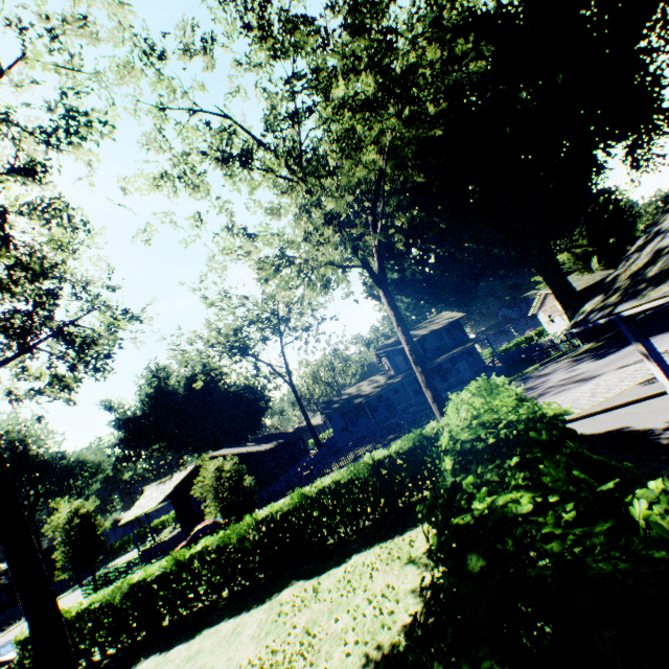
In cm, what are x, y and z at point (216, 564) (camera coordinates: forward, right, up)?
(1253, -441, -863)

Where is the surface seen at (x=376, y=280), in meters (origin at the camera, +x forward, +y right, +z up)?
(17.59, 2.23, 2.83)

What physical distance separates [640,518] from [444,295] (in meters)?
29.4

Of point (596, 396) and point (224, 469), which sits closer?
point (596, 396)

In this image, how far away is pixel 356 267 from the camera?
17.7m

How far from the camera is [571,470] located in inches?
103

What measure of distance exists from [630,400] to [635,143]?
32.4m

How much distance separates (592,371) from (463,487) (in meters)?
19.9

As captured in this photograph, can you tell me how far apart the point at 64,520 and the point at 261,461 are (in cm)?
1701

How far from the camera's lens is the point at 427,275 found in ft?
104

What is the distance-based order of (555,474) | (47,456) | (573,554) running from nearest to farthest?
(573,554)
(555,474)
(47,456)

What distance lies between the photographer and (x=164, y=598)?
1260 cm

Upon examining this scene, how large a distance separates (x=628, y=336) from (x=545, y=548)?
6.14 metres

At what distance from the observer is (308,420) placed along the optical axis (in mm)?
49625

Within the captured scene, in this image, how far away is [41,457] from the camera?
243 ft

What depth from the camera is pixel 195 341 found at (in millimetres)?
45781

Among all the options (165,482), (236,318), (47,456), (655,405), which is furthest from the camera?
(47,456)

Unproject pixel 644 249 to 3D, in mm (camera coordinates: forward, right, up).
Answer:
(6727, 6233, 1713)

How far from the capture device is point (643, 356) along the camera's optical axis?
6.41 metres

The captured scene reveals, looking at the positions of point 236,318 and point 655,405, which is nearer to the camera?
point 655,405

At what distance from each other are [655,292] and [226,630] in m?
13.6

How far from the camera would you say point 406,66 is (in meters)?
12.1

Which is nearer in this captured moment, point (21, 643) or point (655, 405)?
point (655, 405)
